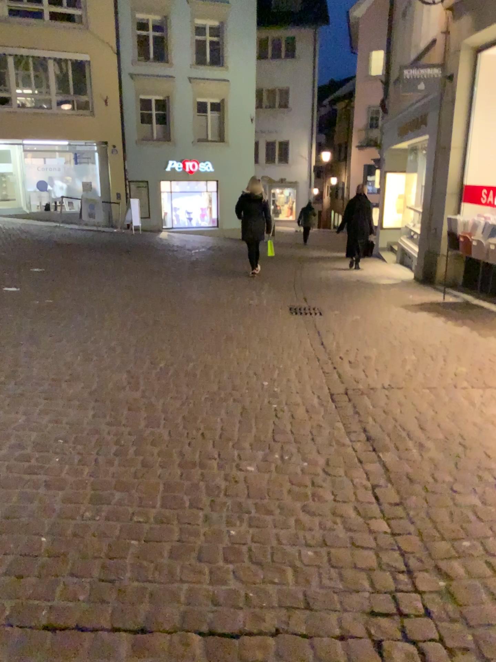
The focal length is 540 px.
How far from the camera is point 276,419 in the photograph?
3.16 m

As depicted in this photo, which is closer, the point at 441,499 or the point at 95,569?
the point at 95,569

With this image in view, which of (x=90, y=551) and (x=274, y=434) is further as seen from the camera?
(x=274, y=434)

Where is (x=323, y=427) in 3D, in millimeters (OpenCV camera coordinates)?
(431, 584, 3088)

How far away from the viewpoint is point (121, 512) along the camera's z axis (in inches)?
86.5

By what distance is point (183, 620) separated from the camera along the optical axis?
1.67m

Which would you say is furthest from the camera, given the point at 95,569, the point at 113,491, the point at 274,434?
the point at 274,434

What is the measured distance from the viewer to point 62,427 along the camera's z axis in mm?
2920

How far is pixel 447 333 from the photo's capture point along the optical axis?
496cm

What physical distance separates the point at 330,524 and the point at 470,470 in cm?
85

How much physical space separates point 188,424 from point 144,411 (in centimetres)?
30

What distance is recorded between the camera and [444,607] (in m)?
1.79

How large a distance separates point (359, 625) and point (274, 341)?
3.14m

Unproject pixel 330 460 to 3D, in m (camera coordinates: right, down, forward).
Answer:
(0.42, 0.68, 2.72)

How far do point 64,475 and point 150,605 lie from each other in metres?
0.90

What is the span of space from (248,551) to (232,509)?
0.88ft

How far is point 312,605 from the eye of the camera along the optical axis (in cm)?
176

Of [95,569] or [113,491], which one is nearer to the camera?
[95,569]

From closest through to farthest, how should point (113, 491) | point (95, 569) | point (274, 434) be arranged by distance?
point (95, 569) → point (113, 491) → point (274, 434)

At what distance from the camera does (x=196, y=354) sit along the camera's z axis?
4258 millimetres

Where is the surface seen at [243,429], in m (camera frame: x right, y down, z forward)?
(-0.02, 0.58, 3.01)

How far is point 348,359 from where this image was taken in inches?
168

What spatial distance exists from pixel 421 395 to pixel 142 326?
257 centimetres
